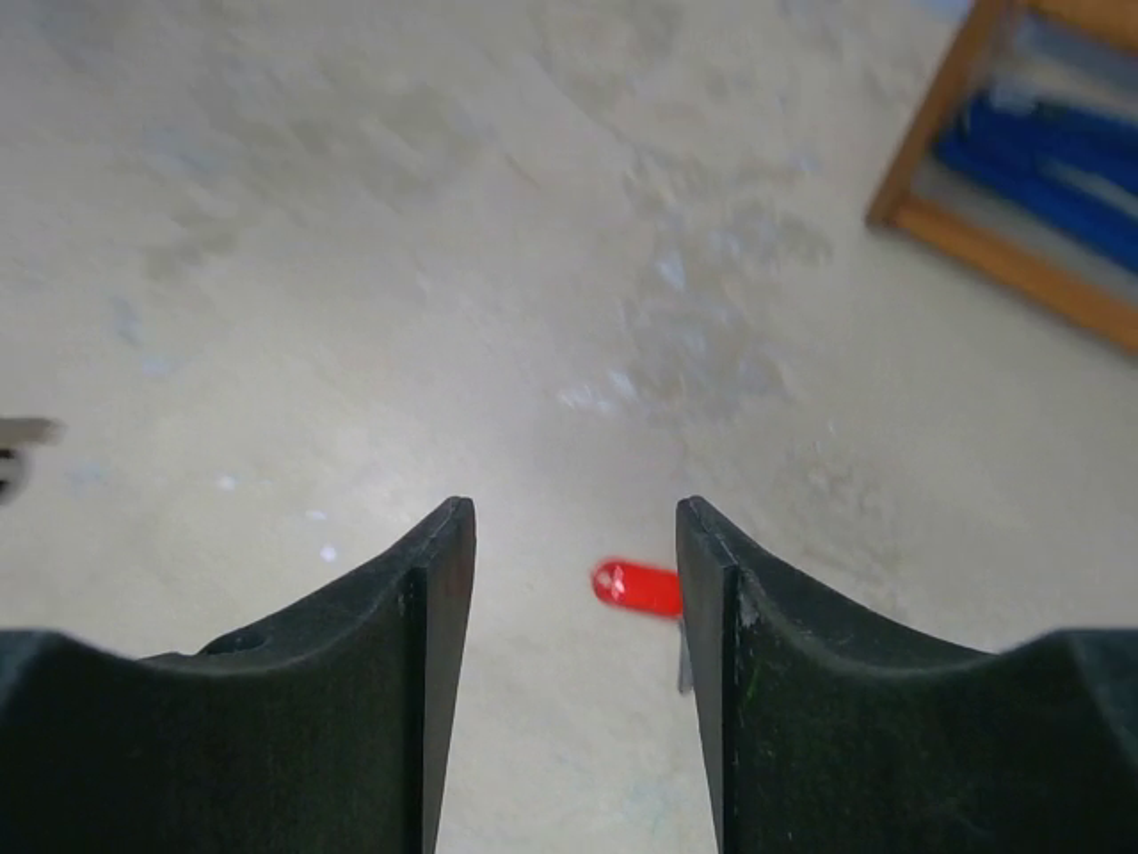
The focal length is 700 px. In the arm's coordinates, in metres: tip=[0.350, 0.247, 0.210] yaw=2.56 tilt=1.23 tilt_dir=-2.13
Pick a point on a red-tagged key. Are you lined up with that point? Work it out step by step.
Red-tagged key: pixel (630, 586)
Where the gripper would land if lowered straight down: (613, 605)
Error right in the image ≈ 0.008 m
Error up in the image ≈ 0.009 m
Image right, in the arm's axes = (cos(yaw), sin(yaw)) = (cos(2.56), sin(2.56)) = (-0.836, 0.549)
Image up, in the arm's axes = (-sin(yaw), cos(yaw)) = (-0.549, -0.836)
Move = error right × image right + error up × image up = 0.008 × (-0.836, 0.549) + 0.009 × (-0.549, -0.836) = (-0.012, -0.003) m
New position = tip + move = (0.350, 0.247) + (-0.012, -0.003) = (0.338, 0.244) m
Length of the move = √((-0.012)² + (-0.003)²) = 0.012 m
Lined up (within 0.02 m)? 0.012 < 0.02, so yes
